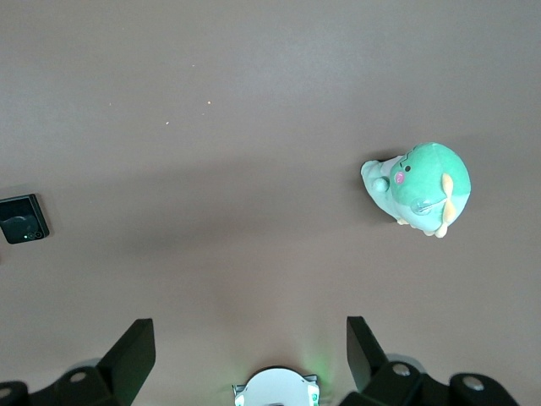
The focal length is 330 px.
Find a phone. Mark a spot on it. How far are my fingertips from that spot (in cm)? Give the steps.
Where the fingertips would meet: at (250, 323), depth ≈ 16.4 cm
Phone: at (23, 218), depth ≈ 58.3 cm
Ahead = object depth − fingertip depth = 58.3 − 16.4 = 41.9 cm
Right of the fingertips ≈ -43.8 cm
Down from the fingertips ≈ -3.4 cm
Straight-line distance = √(ahead² + right² + down²) = √(41.9² + (-43.8)² + (-3.4)²) = 60.7 cm
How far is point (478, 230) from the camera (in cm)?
63.9
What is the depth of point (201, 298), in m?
0.657
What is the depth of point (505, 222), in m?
0.637
